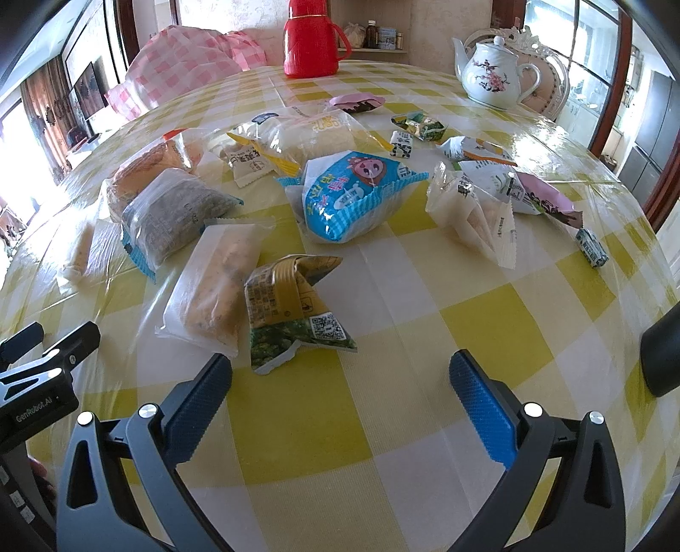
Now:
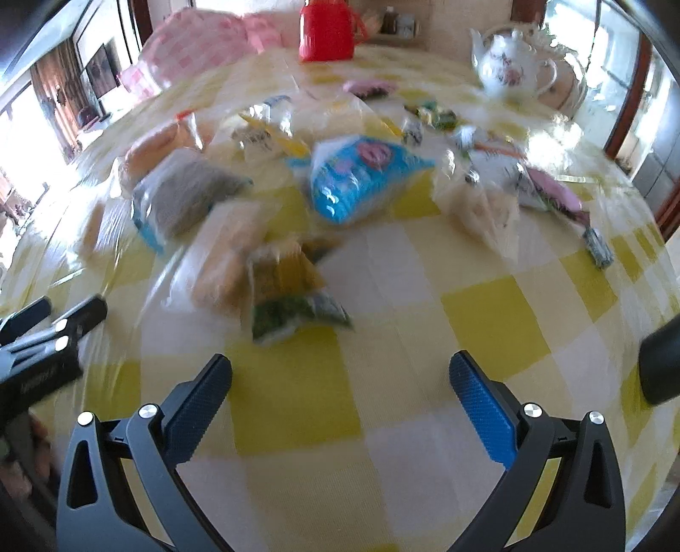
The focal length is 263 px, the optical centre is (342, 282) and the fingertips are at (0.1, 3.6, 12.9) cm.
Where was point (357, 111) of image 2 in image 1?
[346, 125]
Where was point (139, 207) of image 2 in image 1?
[128, 230]
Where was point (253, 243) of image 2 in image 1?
[247, 264]
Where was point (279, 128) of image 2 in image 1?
[268, 146]
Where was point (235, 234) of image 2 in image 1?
[228, 256]
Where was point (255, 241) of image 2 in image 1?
[249, 262]
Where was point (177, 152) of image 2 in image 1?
[165, 172]
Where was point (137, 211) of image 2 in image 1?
[126, 234]
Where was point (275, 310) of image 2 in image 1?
[273, 334]
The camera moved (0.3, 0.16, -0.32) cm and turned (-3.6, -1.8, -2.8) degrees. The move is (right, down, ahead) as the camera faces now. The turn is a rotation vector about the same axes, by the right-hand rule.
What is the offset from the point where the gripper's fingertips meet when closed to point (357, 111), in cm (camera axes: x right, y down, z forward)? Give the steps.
In image 1: (346, 125)
Lens distortion: too large to triangulate
Depth by eye ~ 17.1 cm
Right of the camera ~ 1.2 cm
Down from the camera ~ -13.2 cm
Offset = (right, down, depth) - fingertips = (1.2, -13.2, 17.1) - (0.1, 3.6, 12.9) = (1.1, -16.8, 4.2) cm
Would closing now pinch that exact spot? no
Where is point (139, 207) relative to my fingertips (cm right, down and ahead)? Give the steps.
In image 1: (128, 230)
Lens distortion: too large to triangulate
Depth by eye ~ 14.3 cm
Right of the camera ~ -14.8 cm
Down from the camera ~ -5.4 cm
Offset = (right, down, depth) - fingertips = (-14.8, -5.4, 14.3) - (0.1, 3.6, 12.9) = (-14.9, -9.0, 1.4) cm
Would closing now pinch that exact spot? no
